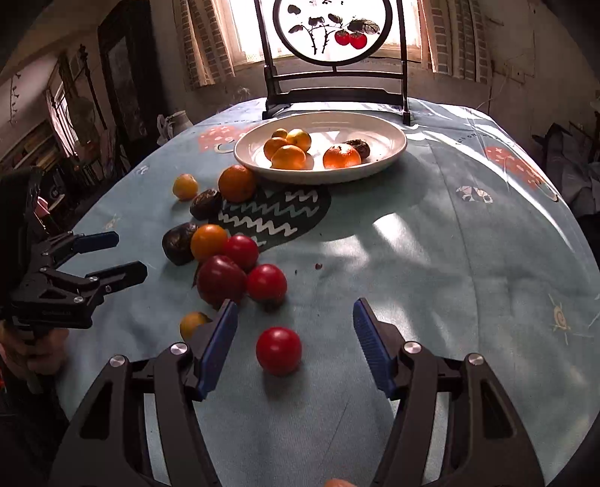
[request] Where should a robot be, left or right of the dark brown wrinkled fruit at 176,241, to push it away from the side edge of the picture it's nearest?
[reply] left
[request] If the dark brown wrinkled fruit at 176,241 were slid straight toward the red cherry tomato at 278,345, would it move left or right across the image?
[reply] right
